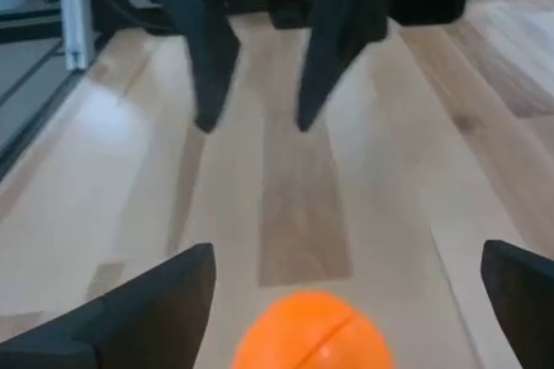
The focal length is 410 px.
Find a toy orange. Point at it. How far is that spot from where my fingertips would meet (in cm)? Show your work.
Where the fingertips would meet: pixel (351, 257), depth ≈ 10.9 cm
Toy orange: pixel (313, 363), depth ≈ 11.5 cm
Ahead = object depth − fingertip depth = 11.5 − 10.9 = 0.6 cm
Right of the fingertips ≈ -1.0 cm
Down from the fingertips ≈ 3.1 cm
Distance = √(ahead² + right² + down²) = √(0.6² + (-1.0)² + 3.1²) = 3.3 cm
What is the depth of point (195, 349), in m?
0.092
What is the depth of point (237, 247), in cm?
21.5
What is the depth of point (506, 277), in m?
0.095
